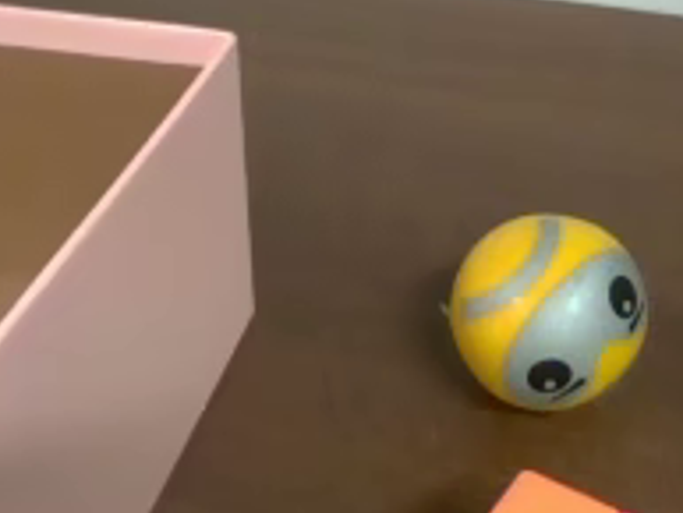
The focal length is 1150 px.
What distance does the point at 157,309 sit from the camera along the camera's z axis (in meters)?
0.299

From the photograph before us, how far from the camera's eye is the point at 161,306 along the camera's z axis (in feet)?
0.989

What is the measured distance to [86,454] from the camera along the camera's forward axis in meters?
0.270

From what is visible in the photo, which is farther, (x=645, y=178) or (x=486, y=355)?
(x=645, y=178)

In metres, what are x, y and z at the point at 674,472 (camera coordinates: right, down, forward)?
(0.098, 0.063, 0.330)

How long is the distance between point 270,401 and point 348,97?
20.1 cm

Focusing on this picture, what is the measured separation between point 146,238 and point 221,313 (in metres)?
0.076

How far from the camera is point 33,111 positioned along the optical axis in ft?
1.190

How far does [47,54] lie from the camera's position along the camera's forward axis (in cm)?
34.9

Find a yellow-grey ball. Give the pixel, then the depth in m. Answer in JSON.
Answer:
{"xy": [546, 309], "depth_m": 0.318}

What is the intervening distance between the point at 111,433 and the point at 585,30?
1.247 feet

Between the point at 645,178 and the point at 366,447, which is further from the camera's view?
the point at 645,178

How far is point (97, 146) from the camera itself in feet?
1.194

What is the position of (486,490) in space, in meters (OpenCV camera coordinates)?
(0.042, 0.067, 0.327)

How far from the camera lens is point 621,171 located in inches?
18.42

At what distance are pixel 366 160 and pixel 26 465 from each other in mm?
258

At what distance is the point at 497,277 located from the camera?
32.7 cm
